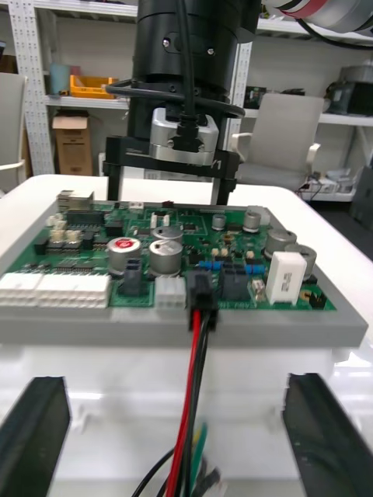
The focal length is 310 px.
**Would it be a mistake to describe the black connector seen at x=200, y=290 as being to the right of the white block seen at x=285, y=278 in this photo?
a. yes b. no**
a.

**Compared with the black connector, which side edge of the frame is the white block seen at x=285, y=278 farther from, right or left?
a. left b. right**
a.

